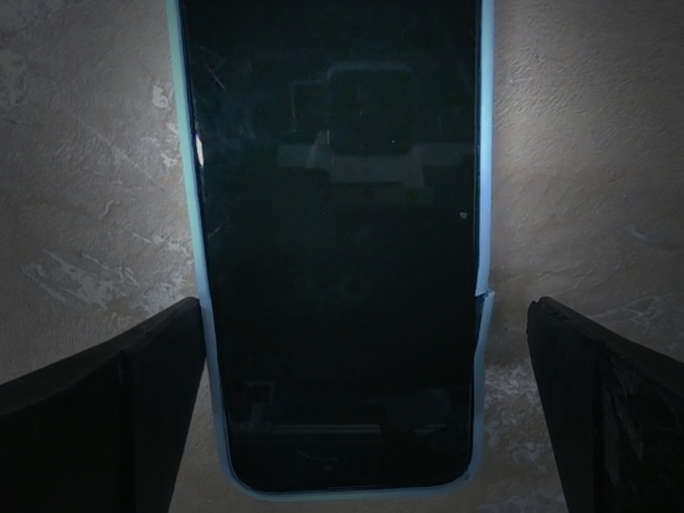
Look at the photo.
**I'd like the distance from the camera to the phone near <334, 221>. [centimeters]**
The estimated depth of the phone near <334, 221> from the camera is 13.7 cm.

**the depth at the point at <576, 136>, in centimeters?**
From the lens, the point at <576, 136> is about 13.9 cm away.

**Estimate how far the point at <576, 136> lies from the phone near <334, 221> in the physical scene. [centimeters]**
The direct distance between the phone near <334, 221> and the point at <576, 136> works out to 6.8 cm.

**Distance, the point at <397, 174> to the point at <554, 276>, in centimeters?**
Going straight from the point at <397, 174> to the point at <554, 276> covers 5.5 cm.

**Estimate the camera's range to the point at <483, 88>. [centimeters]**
From where the picture was taken, the point at <483, 88> is about 12.7 cm away.

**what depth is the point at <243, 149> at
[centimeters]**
The point at <243, 149> has a depth from the camera of 13.3 cm.

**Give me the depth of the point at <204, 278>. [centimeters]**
In this image, the depth of the point at <204, 278> is roughly 14.3 cm.

